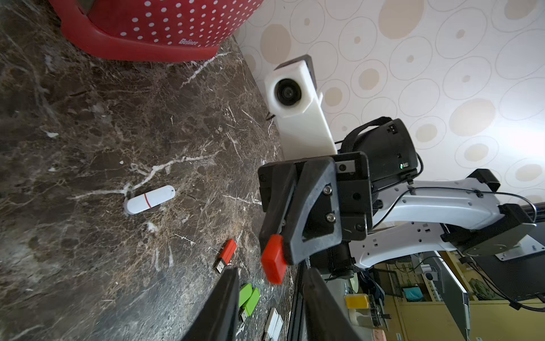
1. In a depth visualization where nearer surfaces are drawn brighter, which would appear darker, the red cap at (x=273, y=262) or the red usb drive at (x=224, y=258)?
the red usb drive
2. Would at least one of these be false in the camera view: 'the red usb drive is left of the gripper', 'the gripper is right of the red usb drive'?
no
